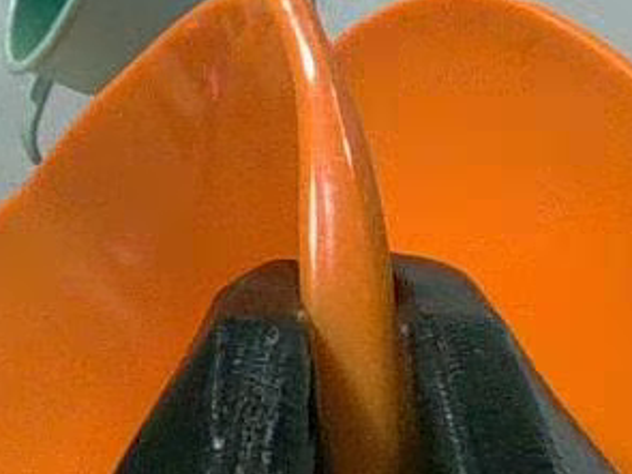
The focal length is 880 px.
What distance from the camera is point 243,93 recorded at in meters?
0.143

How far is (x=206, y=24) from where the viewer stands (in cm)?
14.1

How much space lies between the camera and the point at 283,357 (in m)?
0.068

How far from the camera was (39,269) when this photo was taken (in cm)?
22.2

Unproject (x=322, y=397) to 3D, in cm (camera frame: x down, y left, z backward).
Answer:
(1.3, 0.0, -7.0)

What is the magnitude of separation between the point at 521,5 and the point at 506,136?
0.093ft

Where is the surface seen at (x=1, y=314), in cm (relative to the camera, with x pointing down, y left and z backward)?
(2.1, 8.5, -23.0)

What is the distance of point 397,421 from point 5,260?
0.181m

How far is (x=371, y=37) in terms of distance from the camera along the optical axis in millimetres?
233

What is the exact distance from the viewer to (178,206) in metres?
0.180

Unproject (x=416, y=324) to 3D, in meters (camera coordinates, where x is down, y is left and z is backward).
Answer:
(0.007, -0.008, -0.074)

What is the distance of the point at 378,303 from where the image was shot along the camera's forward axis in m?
0.075

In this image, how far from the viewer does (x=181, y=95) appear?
0.526ft

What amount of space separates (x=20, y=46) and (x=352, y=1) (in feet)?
0.382

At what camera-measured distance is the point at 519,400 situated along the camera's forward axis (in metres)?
0.066
